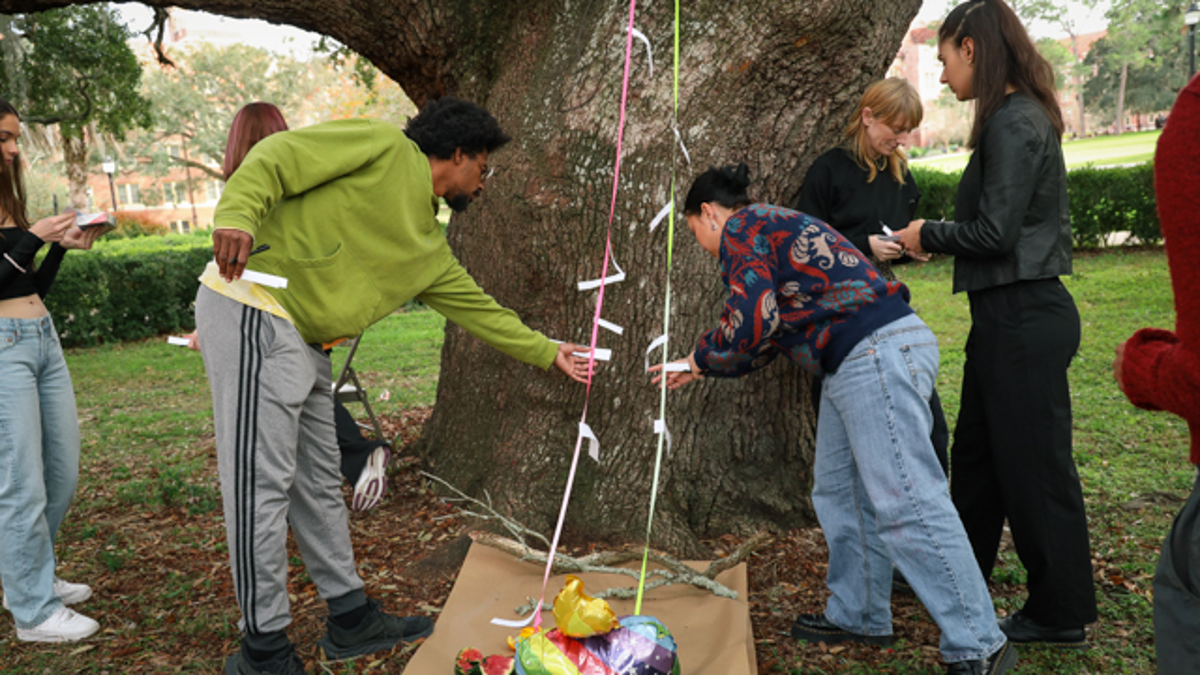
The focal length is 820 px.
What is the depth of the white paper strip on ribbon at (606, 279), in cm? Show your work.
Edges: (580, 290), (615, 258)
Physical size ≈ 20.1 cm
Size in pixels = √((615 - 580)² + (290 - 258)²) = 47 px
Distance from the camera = focal length × physical size / size in pixels = 820 × 20.1 / 47 = 350.7 cm
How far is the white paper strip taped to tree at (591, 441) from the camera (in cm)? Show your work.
Edges: (578, 422), (599, 460)
Physical size ≈ 17.5 cm
Size in pixels = √((599 - 578)² + (460 - 422)²) = 43 px
Distance from the camera = focal length × physical size / size in pixels = 820 × 17.5 / 43 = 333.7 cm
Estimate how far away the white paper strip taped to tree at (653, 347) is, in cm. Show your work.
Edges: (666, 335), (644, 368)
Physical size ≈ 16.7 cm
Size in pixels = √((666 - 644)² + (368 - 335)²) = 40 px
Distance from the camera = focal length × physical size / size in pixels = 820 × 16.7 / 40 = 342.4 cm
